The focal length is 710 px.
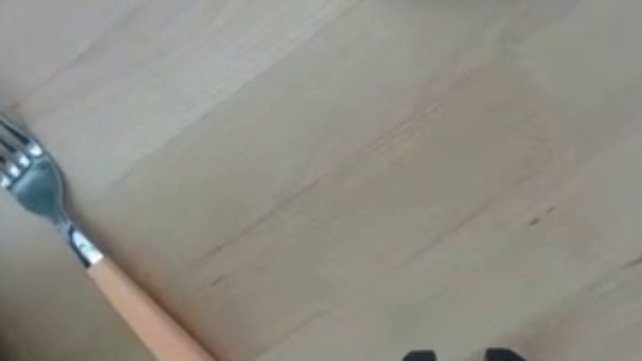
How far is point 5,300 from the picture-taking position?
0.313 meters

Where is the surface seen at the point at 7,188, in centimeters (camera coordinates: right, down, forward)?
(-12.7, 0.4, 30.2)

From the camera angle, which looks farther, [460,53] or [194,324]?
[194,324]

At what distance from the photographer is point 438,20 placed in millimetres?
271

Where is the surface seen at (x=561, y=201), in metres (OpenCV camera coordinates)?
(0.093, 0.008, 0.269)

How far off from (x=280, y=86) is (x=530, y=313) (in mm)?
133

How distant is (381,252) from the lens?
28.4 centimetres

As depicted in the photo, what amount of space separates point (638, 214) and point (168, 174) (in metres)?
0.186

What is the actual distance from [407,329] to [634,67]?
0.436ft

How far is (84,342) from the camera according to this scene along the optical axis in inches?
12.16

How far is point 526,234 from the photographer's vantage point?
27.3 centimetres

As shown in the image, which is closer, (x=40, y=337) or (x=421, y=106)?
(x=421, y=106)

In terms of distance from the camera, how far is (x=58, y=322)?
0.310 m

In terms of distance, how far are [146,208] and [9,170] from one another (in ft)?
0.187

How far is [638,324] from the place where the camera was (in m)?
0.269

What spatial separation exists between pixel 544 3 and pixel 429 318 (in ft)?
0.420

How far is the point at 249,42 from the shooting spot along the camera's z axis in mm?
284

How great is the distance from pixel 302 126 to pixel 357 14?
47 mm

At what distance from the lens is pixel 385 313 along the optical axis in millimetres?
286

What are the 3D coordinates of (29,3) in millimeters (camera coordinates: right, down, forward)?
(-113, -68, 297)

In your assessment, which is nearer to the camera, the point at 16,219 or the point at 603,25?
the point at 603,25
